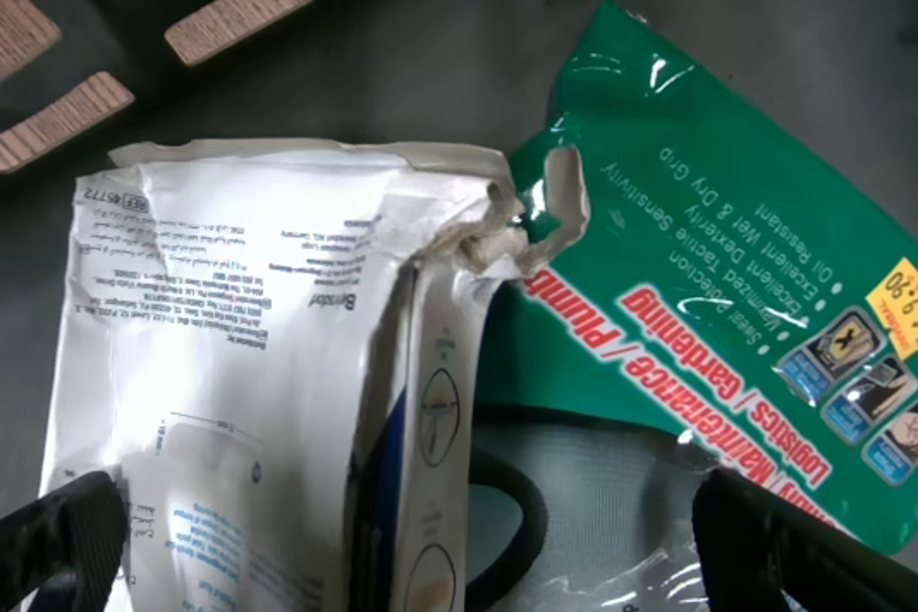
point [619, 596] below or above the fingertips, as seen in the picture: below
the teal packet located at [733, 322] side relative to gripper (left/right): right
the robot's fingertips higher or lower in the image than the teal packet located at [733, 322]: lower
